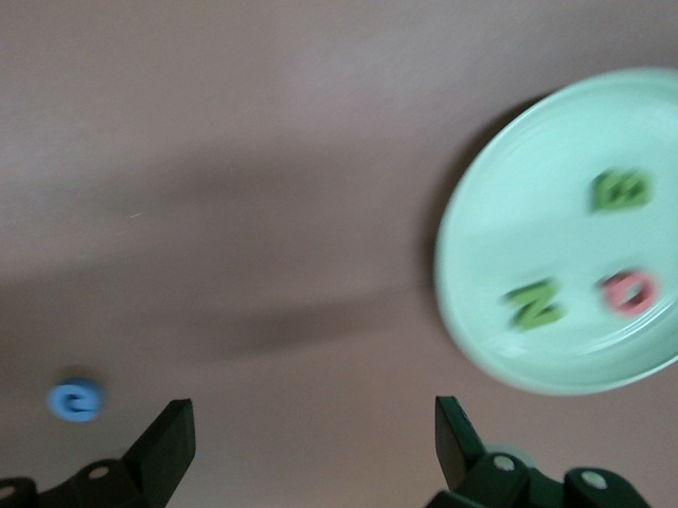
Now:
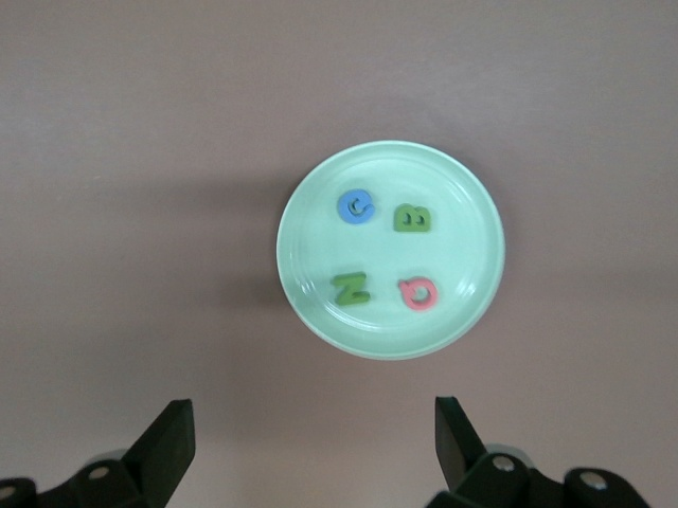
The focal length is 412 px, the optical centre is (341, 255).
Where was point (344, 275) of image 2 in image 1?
[524, 288]
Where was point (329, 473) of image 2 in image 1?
out of view
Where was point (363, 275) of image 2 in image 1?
[551, 283]
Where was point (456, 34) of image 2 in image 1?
out of view
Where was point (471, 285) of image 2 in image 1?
out of view
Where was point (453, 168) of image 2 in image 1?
out of view
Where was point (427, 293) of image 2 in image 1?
[640, 291]
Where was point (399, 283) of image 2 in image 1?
[601, 284]
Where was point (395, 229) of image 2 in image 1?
[596, 209]
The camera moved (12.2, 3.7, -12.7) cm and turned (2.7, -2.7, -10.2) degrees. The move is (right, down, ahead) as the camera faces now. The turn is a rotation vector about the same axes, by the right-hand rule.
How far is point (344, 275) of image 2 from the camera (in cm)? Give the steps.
Same point in image 1: (524, 288)
Lens distortion: small
Corrected for the turn = (524, 288) rotated by (-2.7, 2.7, 10.2) degrees = (538, 343)
Shift in x = 538 - 344 = 194 px
Pixels from centre = 538 - 341 = 197 px
Depth = (focal length × move right - pixels from centre × move ahead) / shift = (412 × 12.2 - 197 × (-12.7)) / 194 = (5026.4 - (-2501.9)) / 194 = 7528.3 / 194 = 38.8 cm
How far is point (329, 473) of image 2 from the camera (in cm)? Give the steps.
Same point in image 1: out of view, so can't triangulate
Depth by eye ≈ 45.3 cm
